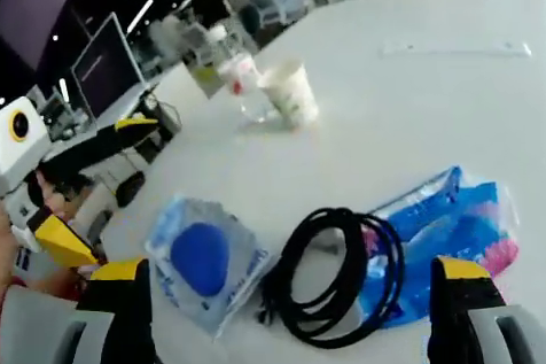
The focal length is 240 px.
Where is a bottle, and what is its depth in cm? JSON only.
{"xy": [239, 74], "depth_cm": 34.3}
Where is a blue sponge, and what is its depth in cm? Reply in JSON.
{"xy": [200, 249], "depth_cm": 24.4}
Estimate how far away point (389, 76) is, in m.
0.34
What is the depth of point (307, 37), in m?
0.67
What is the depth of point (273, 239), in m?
0.23
